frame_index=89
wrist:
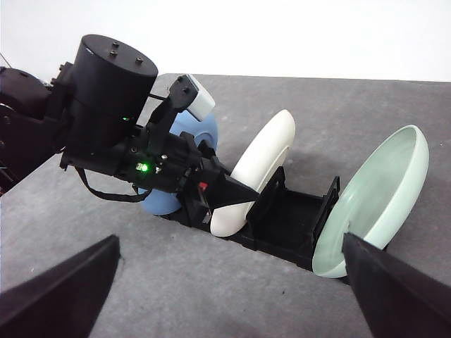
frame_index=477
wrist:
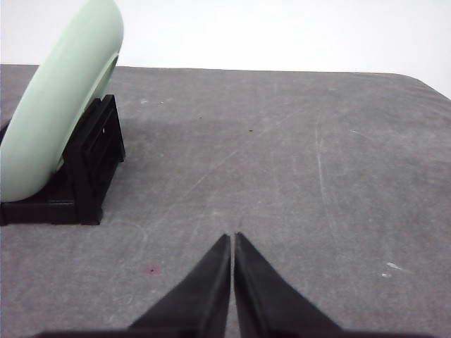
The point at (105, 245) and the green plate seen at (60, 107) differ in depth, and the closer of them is the green plate seen at (60, 107).
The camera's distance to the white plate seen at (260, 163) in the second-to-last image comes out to 351 mm.
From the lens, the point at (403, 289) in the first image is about 84 mm away.
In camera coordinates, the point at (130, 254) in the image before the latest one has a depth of 541 mm.
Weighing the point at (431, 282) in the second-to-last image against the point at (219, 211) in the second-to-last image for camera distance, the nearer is the point at (431, 282) in the second-to-last image.
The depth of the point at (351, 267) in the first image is 113 mm.
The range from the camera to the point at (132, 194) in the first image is 663 mm.
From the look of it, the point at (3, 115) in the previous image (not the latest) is 262 mm from the camera.
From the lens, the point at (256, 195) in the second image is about 332 mm away.
